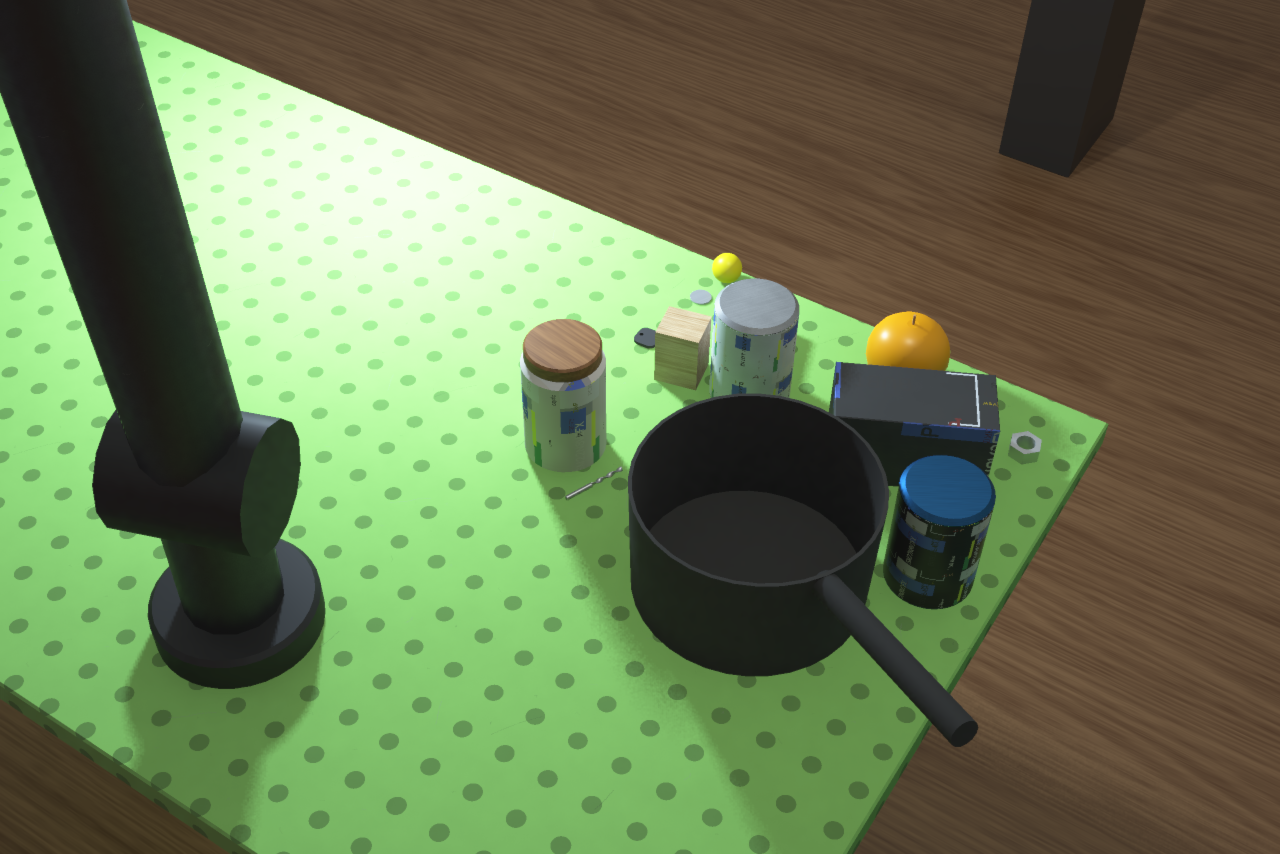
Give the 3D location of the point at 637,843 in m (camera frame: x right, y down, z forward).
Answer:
(-0.002, 0.295, 1.086)

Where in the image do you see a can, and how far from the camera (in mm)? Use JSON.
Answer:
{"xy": [753, 339], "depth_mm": 1311}

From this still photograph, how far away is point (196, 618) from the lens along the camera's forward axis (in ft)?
3.809

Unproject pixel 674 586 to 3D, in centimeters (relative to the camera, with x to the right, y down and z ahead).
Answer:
(2.6, 11.9, 114.3)

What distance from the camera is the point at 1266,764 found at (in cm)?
189.6

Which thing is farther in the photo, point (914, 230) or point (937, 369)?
point (914, 230)

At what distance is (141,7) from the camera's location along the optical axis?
3.111m

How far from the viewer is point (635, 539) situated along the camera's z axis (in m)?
1.170

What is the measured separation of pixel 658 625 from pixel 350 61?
2.065m

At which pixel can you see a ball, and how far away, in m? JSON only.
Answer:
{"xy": [727, 268], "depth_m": 1.497}

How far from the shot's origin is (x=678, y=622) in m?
1.171

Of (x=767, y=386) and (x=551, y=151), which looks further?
(x=551, y=151)

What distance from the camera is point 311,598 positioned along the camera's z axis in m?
1.192

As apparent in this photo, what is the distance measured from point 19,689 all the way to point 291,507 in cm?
26.2

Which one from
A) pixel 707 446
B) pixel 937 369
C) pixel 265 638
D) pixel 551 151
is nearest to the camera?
pixel 265 638

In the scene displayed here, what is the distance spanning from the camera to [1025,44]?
2.626m

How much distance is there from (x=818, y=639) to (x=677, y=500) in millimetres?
192

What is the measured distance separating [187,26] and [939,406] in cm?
225.9

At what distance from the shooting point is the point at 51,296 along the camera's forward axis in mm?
1491
